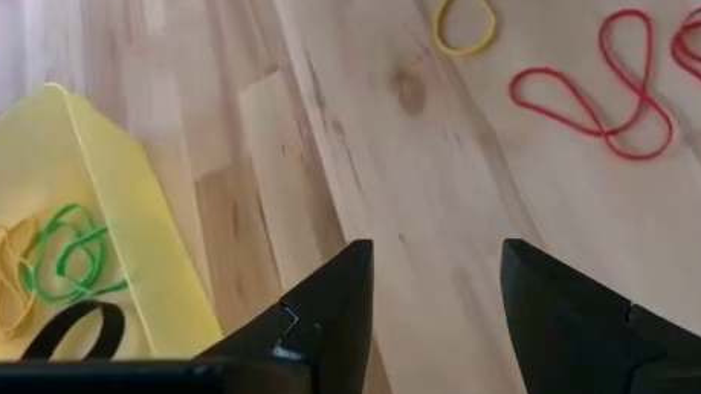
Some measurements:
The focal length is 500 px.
Operator: closest to cam between point (45,19) and point (691,339)?
Robot: point (691,339)
Operator: closest to cam between point (214,9) and point (593,40)?
Robot: point (593,40)
Operator: closest to cam between point (323,110) and point (72,86)?
Robot: point (323,110)
Operator: From this vantage point, how far off is point (229,211)?
Robot: approx. 12.5 inches
Operator: need distance point (45,19) to point (214,9)
Robot: approx. 7.0 inches
Operator: Please determine how far apart point (323,110) and point (72,86) are.
Robot: approx. 8.8 inches
